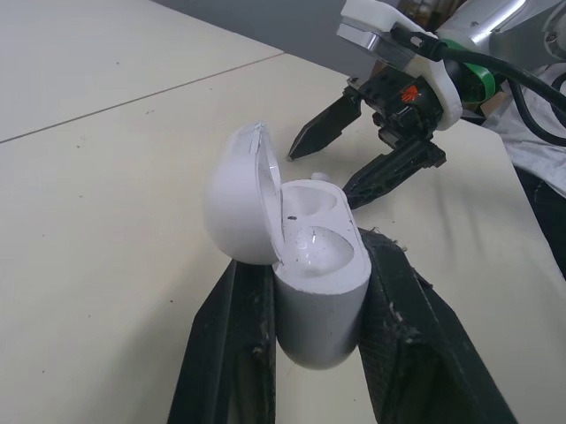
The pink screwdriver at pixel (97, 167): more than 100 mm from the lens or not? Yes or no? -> no pink screwdriver in view
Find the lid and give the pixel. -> (238, 208)
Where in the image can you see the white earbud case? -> (318, 299)
